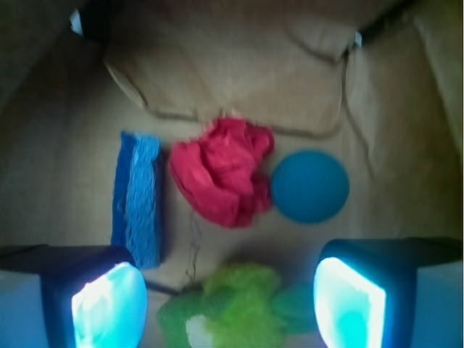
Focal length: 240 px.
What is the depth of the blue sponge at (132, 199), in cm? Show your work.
True span ~ 2.2 cm
Endpoints: (113, 199), (160, 201)
Span in the image = sqrt((160 - 113)**2 + (201 - 199)**2) = 47 px
Distance = focal length * true span / span in the image = 240 * 2.2 / 47 = 11.2 cm
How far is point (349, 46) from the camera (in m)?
0.132
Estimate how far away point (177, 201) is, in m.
0.140
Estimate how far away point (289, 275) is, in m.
0.138
